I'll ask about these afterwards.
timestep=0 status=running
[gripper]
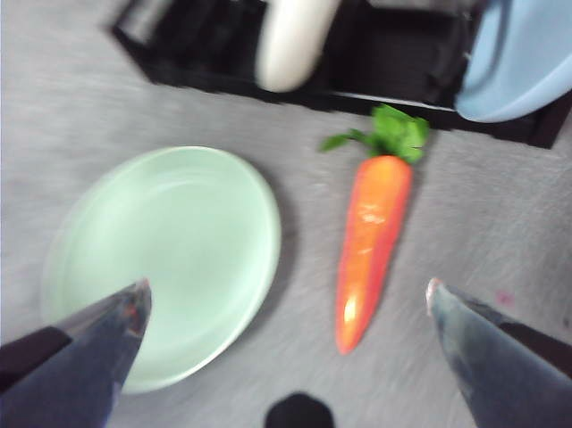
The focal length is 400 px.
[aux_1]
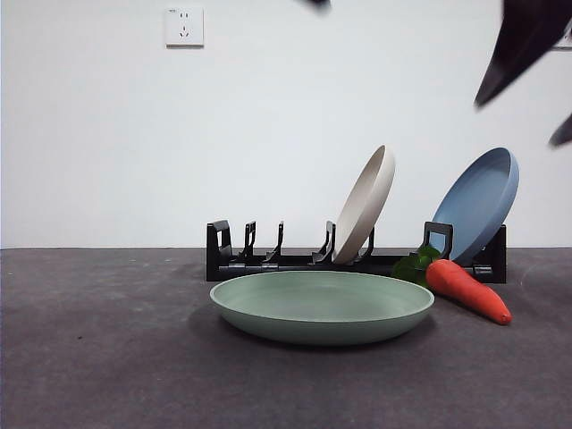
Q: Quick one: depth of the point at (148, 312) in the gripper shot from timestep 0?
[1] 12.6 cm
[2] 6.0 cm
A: 1
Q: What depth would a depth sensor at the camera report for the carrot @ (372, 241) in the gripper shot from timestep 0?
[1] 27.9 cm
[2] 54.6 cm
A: 1
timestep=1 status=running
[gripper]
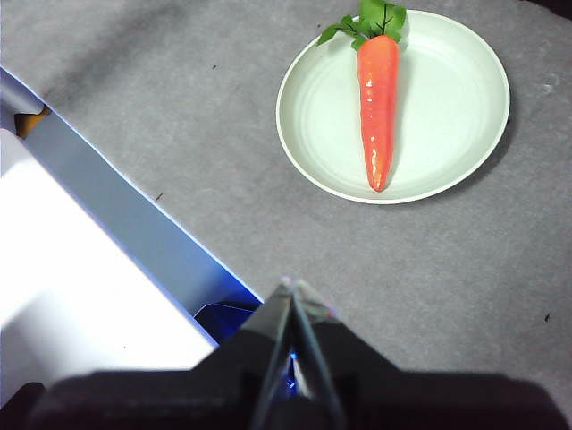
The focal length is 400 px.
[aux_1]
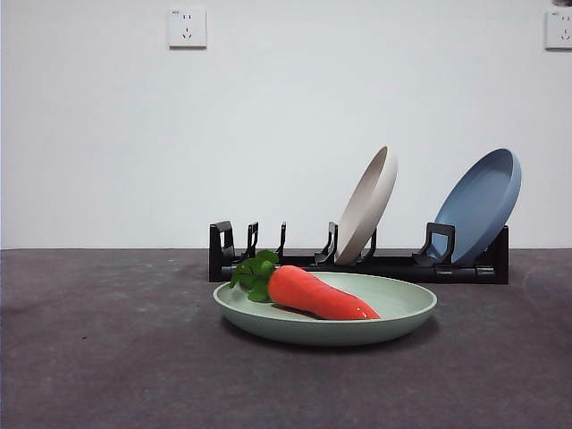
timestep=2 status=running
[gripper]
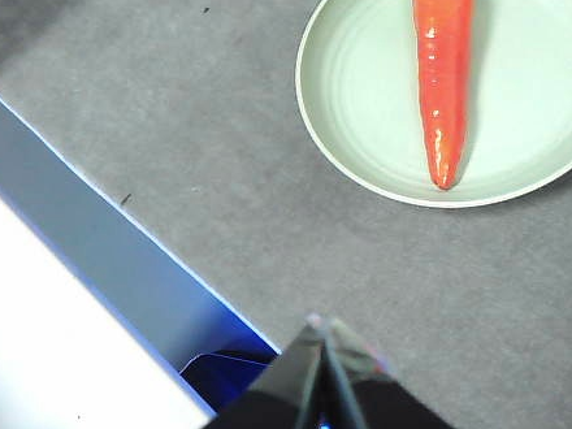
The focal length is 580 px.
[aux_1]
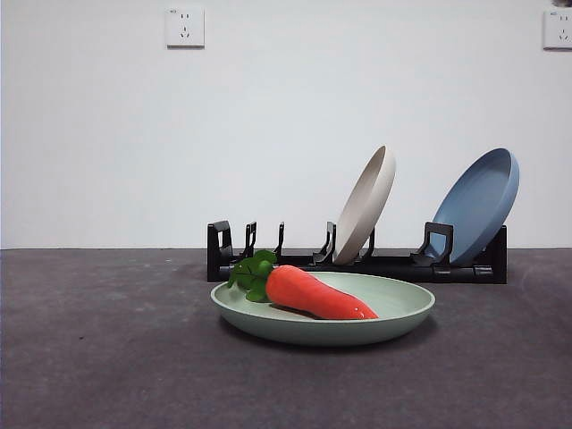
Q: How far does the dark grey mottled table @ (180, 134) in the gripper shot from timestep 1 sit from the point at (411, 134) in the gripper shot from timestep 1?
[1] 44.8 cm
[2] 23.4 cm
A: 2
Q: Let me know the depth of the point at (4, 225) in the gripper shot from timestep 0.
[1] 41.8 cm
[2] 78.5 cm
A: 1
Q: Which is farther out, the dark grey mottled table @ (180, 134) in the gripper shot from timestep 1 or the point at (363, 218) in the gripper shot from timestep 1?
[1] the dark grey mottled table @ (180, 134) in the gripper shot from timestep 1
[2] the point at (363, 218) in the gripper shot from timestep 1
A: 1
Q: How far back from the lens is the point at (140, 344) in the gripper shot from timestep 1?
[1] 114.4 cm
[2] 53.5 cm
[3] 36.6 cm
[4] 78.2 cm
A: 3
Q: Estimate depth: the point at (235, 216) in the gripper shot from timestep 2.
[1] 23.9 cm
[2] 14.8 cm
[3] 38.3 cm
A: 3
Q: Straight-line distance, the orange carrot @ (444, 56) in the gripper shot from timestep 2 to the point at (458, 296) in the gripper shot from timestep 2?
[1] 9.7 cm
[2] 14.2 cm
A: 2
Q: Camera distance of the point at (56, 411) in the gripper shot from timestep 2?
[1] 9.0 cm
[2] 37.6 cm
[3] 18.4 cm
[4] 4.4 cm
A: 2
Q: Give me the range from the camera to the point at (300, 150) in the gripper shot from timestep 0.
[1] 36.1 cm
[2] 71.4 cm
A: 1
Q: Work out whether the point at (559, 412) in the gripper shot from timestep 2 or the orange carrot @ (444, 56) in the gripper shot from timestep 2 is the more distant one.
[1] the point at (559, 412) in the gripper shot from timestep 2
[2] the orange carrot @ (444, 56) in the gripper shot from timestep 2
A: 2
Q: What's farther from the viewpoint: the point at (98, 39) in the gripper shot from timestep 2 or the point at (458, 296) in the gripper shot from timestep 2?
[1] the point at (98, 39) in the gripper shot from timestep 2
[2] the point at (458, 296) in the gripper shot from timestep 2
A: 1
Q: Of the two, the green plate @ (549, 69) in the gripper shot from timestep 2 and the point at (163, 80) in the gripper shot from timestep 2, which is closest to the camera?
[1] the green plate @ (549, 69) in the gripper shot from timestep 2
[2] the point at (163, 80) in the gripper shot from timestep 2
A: 1
